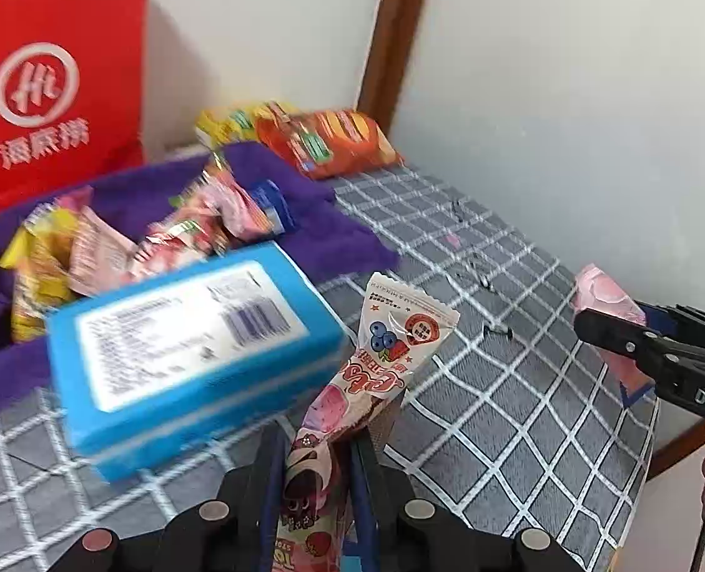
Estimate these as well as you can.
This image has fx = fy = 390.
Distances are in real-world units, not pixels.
How far are the spot at (x=321, y=167) and the spot at (x=516, y=266) from each other? 252 millimetres
Q: distance between the spot at (x=318, y=232) and the spot at (x=525, y=444)? 247 millimetres
What's the range from the camera to the spot at (x=318, y=232)? 345 millimetres
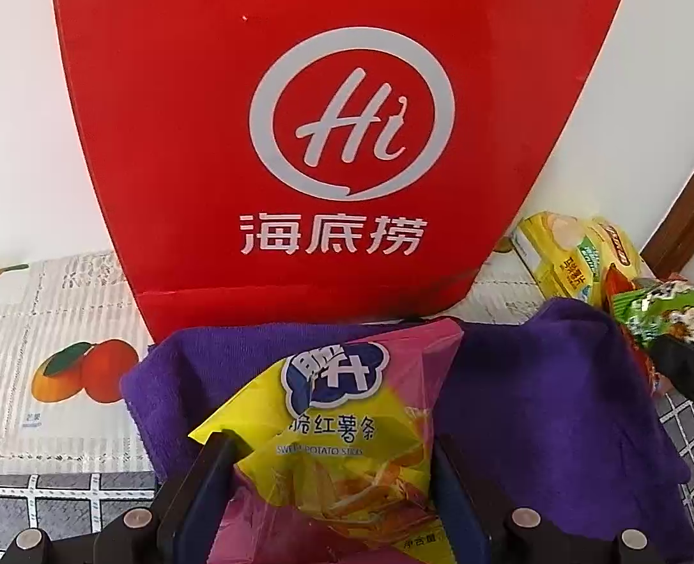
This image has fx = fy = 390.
How far are the spot at (x=464, y=305) and the spot at (x=265, y=16) from each other? 260 millimetres
Q: distance between the spot at (x=205, y=183) and the spot at (x=494, y=130)? 132 millimetres
What's the range from the camera to the spot at (x=399, y=141)? 161 millimetres
